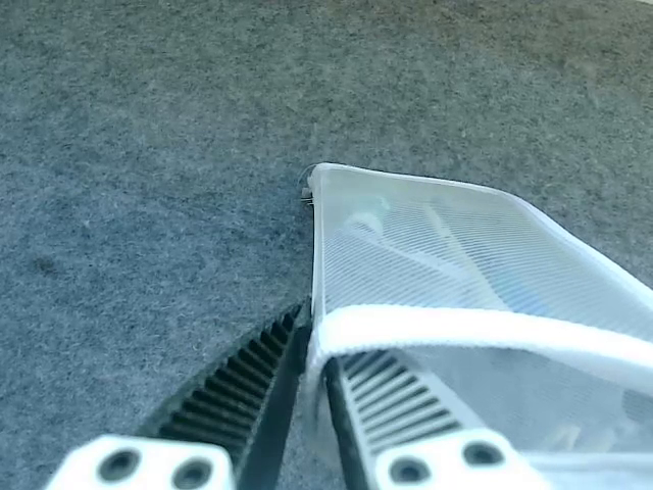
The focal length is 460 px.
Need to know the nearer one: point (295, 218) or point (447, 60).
point (295, 218)
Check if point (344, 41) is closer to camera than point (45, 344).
no
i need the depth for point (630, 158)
32.0 cm
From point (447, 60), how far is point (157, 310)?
26.8 cm
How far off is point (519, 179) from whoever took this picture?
30.8 cm
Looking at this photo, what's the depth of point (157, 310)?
25.7 cm
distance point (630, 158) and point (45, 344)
38.5 cm
